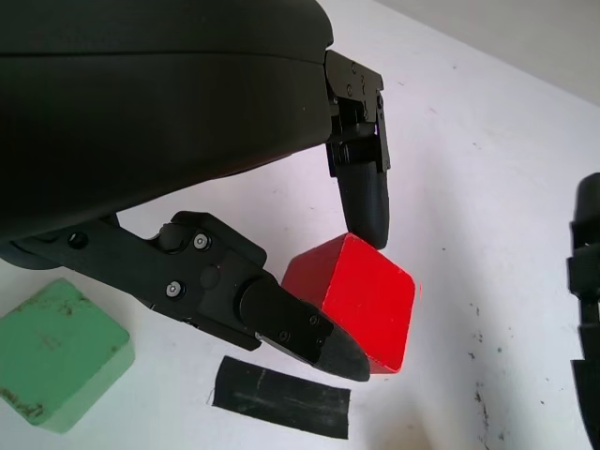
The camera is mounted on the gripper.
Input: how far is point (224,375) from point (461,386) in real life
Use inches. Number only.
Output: 6.1
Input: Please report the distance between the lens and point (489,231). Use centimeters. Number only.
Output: 31.2
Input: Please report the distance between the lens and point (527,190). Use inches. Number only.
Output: 13.7
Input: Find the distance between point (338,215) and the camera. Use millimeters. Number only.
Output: 279
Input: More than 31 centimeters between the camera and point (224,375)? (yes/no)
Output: No
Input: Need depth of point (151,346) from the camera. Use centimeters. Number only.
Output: 20.4
